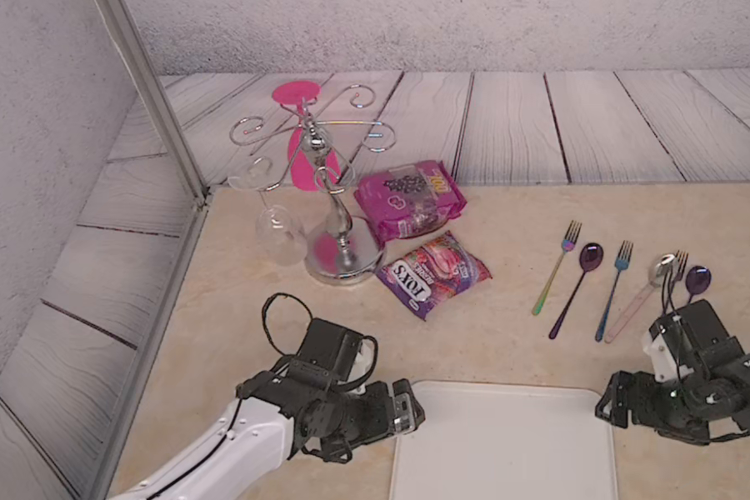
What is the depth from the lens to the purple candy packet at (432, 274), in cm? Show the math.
Opposite edges: (396, 296), (468, 253)
Physical size: about 14.3 cm
Size in the image = sqrt((468 - 396)^2 + (296 - 253)^2) = 84 px
Focal length: about 630 px
Depth = focal length * physical size / size in the image = 630 * 14.3 / 84 = 107.2 cm
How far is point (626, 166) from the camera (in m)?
1.243
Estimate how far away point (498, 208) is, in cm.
120.8
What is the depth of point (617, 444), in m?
0.896
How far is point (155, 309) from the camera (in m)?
1.112
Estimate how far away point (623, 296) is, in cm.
106.9
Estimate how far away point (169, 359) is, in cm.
100.6
